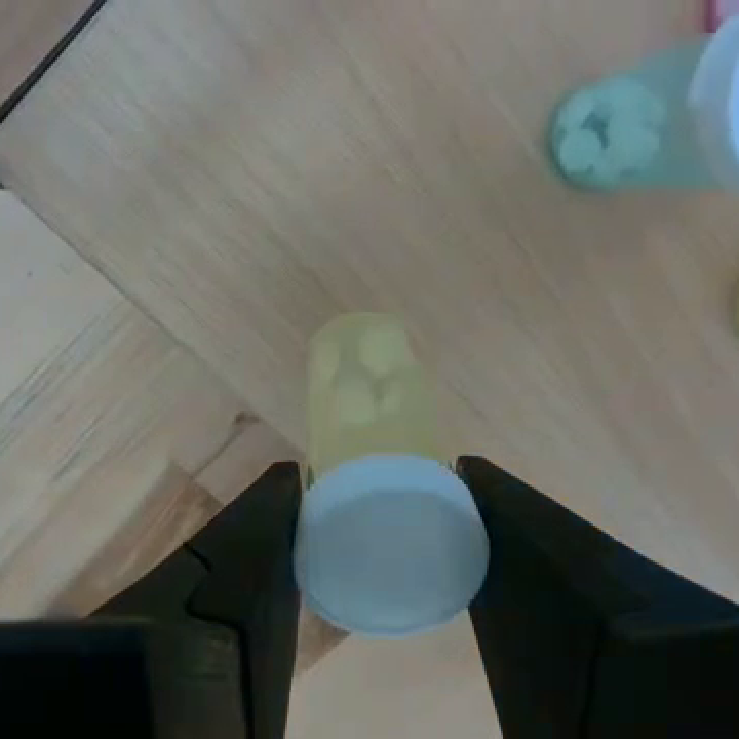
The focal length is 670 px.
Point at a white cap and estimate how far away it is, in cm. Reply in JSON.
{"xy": [391, 557], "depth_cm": 8.8}
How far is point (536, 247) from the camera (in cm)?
14.8
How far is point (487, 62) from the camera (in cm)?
14.1
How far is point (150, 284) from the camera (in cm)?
14.6
